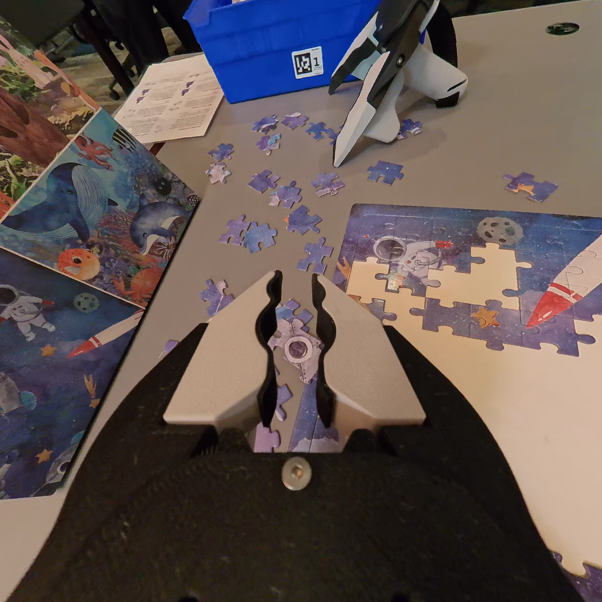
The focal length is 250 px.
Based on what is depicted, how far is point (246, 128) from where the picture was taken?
365mm

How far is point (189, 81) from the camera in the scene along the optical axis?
47.0 centimetres

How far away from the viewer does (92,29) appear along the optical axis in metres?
1.573

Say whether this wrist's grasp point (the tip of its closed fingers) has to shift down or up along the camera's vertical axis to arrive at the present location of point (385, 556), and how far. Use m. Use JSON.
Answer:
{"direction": "down", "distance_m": 0.055}

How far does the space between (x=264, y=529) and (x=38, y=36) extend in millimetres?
387

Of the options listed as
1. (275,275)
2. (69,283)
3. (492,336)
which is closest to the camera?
(275,275)

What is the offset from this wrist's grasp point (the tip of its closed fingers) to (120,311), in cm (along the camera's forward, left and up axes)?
(7.6, 16.4, -2.4)

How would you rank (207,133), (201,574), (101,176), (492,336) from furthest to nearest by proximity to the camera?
1. (207,133)
2. (101,176)
3. (492,336)
4. (201,574)

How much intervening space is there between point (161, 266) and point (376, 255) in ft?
0.709

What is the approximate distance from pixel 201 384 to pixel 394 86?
1.060ft

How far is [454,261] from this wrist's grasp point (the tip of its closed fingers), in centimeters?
14.2

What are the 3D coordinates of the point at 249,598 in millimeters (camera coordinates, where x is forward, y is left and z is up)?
(37, 7, -43)

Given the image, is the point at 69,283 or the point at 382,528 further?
the point at 69,283

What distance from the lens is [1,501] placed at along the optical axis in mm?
193

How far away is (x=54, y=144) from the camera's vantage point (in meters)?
0.201

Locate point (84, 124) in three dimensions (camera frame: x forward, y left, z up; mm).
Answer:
(218, 187, 152)

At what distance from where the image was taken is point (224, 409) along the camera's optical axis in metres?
0.066

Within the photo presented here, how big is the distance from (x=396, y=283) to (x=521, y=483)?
5.65 inches

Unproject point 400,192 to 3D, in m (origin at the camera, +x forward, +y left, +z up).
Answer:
(0.257, -0.101, 0.111)

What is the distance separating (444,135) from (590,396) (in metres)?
0.274

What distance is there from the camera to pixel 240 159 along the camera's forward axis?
0.334m

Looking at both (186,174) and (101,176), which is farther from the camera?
(186,174)

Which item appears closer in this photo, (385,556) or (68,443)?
(385,556)

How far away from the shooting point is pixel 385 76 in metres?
0.230

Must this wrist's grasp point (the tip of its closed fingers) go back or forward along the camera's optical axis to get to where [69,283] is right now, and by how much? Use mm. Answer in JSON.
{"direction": "forward", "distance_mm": 49}

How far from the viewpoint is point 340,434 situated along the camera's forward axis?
0.171 meters

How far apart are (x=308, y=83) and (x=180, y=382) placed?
0.459 m
